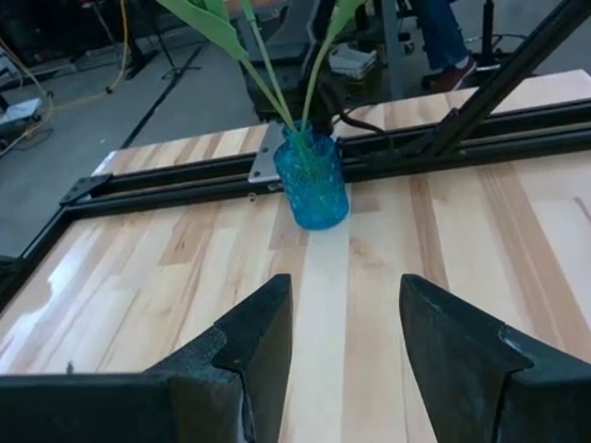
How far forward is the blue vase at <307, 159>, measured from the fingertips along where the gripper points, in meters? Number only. 0.293
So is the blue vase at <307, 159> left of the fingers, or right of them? left
